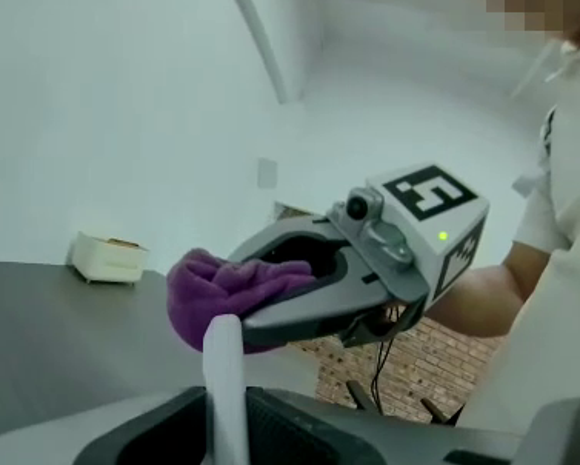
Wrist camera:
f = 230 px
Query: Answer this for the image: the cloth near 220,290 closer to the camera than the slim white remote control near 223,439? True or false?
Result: False.
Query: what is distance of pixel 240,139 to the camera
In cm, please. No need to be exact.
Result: ~133 centimeters.
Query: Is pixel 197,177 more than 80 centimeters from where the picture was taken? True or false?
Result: True.
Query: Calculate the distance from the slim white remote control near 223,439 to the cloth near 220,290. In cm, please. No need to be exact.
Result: ~7 centimeters.
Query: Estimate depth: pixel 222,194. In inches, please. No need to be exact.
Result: ~51 inches.
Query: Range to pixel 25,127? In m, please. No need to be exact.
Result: ~0.31 meters.
